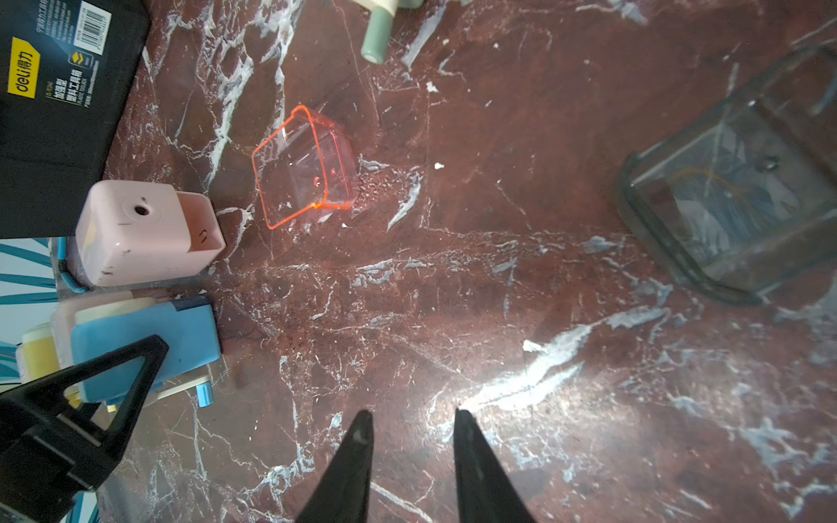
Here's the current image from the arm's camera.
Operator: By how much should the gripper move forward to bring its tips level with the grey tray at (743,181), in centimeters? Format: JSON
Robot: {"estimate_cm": 4.6}
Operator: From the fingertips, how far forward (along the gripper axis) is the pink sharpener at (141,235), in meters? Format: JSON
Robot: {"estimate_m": 0.125}
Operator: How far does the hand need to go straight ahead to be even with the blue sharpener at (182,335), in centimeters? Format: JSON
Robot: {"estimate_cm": 13.5}
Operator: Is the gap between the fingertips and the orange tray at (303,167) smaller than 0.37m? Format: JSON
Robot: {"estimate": true}
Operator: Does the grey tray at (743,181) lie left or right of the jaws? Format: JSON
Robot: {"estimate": "right"}
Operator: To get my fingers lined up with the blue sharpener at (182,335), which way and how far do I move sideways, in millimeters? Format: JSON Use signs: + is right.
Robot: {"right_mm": -200}
